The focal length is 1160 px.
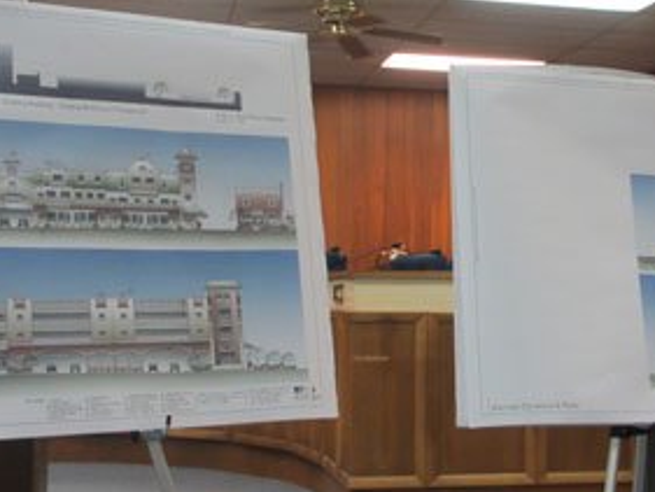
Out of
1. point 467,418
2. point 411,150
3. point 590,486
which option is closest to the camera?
point 467,418

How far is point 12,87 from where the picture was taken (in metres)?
1.88

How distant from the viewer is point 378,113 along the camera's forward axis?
9.48 metres

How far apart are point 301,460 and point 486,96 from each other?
430 cm

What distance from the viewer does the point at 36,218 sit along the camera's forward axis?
1.86m

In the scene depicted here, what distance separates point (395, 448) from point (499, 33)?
3.45 meters

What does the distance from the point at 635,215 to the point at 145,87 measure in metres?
0.84

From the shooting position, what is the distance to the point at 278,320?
1.97 metres

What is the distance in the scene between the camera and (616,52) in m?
7.83

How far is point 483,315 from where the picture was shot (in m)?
1.85

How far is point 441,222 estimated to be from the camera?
31.5 ft

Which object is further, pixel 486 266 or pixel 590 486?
pixel 590 486

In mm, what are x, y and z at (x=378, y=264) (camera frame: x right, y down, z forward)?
(401, 141, 8954)

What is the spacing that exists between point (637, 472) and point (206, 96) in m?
1.11

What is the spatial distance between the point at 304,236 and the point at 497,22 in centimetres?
536

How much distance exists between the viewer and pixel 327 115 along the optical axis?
9434 millimetres

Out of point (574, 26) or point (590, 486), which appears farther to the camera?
point (574, 26)

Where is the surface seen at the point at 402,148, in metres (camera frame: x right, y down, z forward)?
(0.62, -0.81, 9.52)

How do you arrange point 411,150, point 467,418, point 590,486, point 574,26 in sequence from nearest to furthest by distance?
point 467,418 < point 590,486 < point 574,26 < point 411,150

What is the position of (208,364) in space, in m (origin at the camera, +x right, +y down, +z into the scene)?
(-0.19, 0.19, 1.92)

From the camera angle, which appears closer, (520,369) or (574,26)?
(520,369)

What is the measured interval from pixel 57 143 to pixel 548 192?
79 centimetres

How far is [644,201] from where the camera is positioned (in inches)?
76.6
